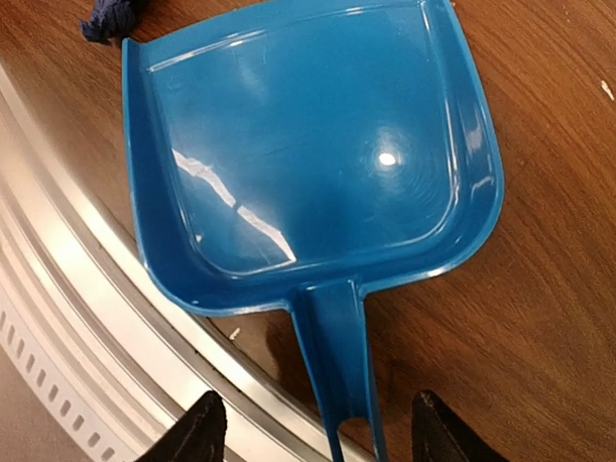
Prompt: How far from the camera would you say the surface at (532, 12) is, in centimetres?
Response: 10.0 centimetres

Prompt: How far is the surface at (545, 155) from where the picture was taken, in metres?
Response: 0.104 metres

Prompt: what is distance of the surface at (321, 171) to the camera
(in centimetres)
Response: 11.5 centimetres

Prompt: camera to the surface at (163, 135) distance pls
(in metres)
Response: 0.121 metres

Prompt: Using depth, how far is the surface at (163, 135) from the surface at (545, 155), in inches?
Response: 5.7 inches

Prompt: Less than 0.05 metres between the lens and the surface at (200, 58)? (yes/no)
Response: no

